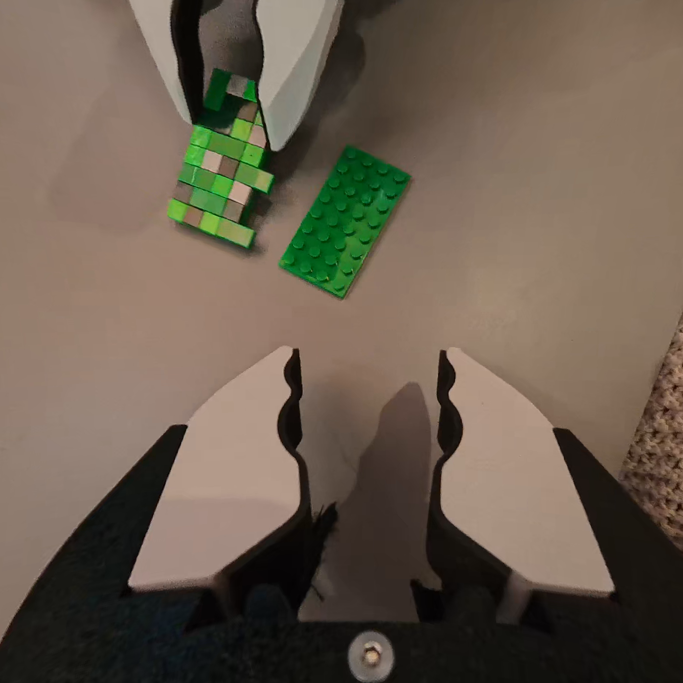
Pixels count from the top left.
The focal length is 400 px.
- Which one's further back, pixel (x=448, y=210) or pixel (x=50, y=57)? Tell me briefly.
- pixel (x=50, y=57)
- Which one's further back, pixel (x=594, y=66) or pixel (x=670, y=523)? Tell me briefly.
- pixel (x=594, y=66)
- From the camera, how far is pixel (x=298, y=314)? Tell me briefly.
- Pixel (x=298, y=314) sits about 176 millimeters away.
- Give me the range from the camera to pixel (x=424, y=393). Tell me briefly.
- I'd estimate 165 millimeters.
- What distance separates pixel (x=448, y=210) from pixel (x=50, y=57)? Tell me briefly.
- It's about 200 millimeters.
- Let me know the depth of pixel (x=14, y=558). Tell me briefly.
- Close to 158 millimeters.
